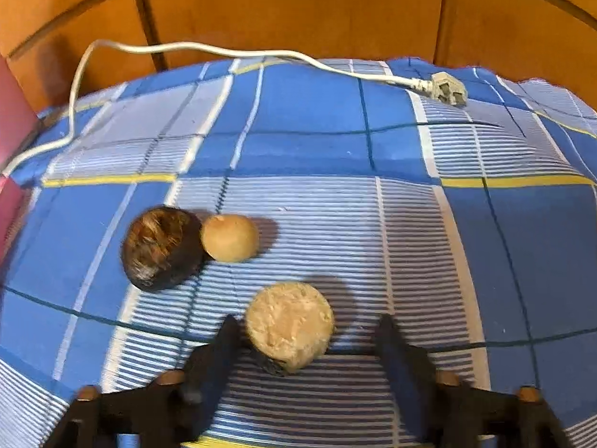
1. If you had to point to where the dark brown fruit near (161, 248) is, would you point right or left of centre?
Left.
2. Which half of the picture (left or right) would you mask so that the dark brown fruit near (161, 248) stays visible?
Right.
